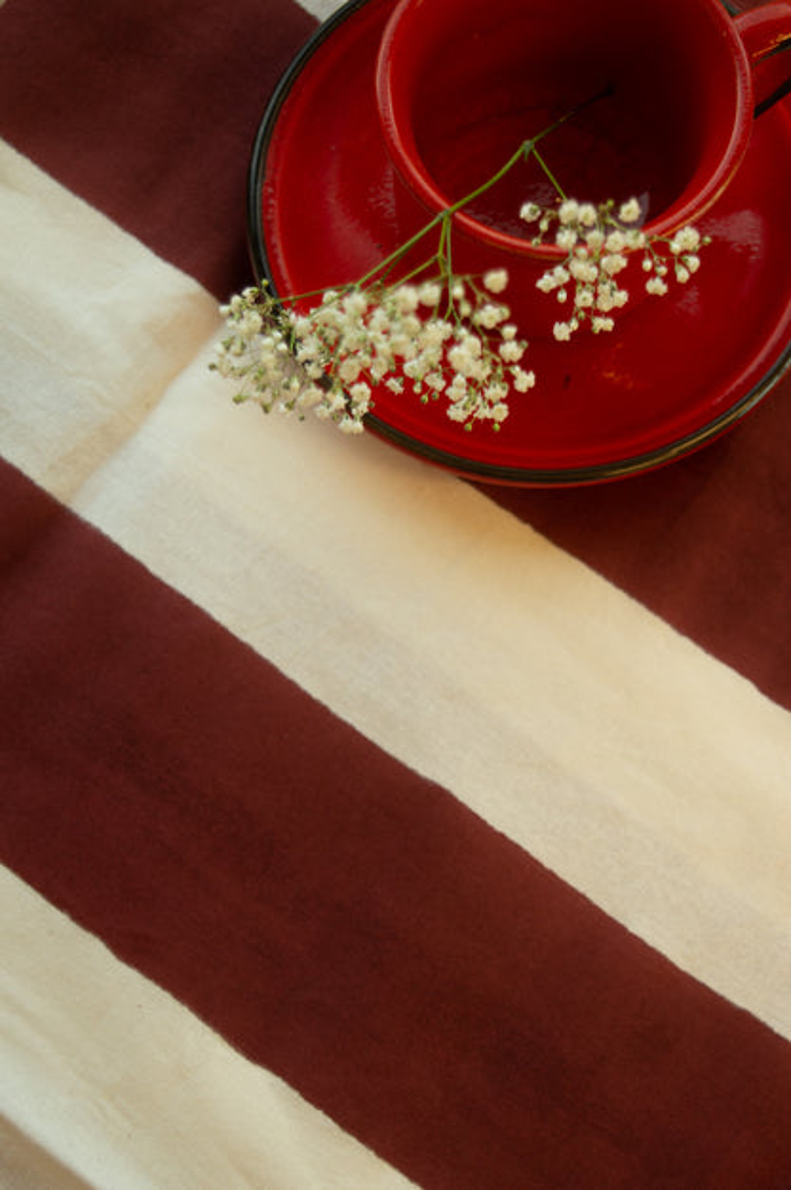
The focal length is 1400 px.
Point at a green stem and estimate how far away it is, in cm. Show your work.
Position in the image: (480, 192)
Edge pixels: (356, 286), (611, 88)
Apparent size = √((611 - 356)² + (286 - 88)²) = 323 px
Actual size ≈ 7.2 cm
Distance = focal length · actual size / apparent size = 1400 · 7.2 / 323 = 31.2 cm
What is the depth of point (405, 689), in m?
0.39
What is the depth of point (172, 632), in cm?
38.6
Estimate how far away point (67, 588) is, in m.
0.39
